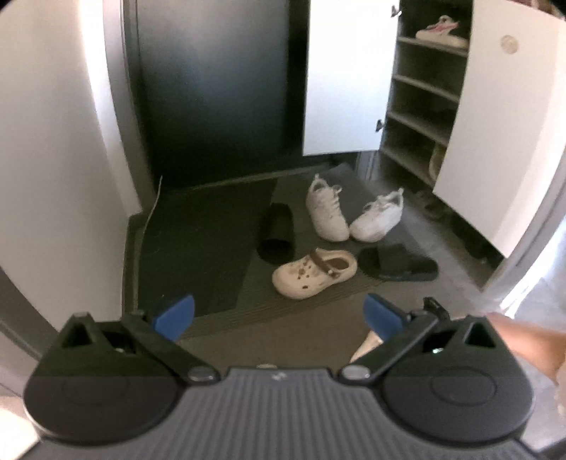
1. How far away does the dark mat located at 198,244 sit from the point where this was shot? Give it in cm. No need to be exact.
It's 86 centimeters away.
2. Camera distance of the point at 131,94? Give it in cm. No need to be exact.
Close to 64 centimeters.
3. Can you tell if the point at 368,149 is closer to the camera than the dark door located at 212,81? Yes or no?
No
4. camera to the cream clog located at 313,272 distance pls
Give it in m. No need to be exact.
I'd estimate 0.69 meters.
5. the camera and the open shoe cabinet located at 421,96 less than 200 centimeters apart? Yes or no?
Yes
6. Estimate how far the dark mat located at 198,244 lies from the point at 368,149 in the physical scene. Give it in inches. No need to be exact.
About 32 inches, straight-line.
